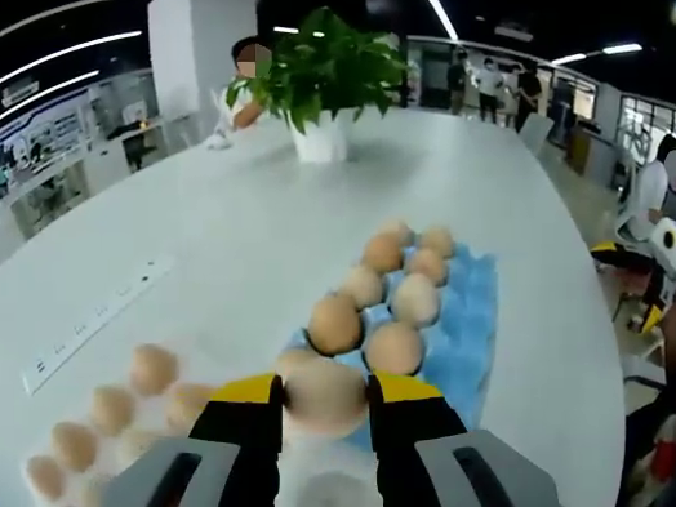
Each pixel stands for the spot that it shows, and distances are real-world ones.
- Measure the point at 434,109 to the point at 299,359, straight line.
- approximately 672 centimetres
- Tell me if the point at 299,359 is beyond 10 centimetres from the camera. Yes or no?
- yes
- How far are the point at 422,98 and the point at 394,225 from each other?
- approximately 659 centimetres
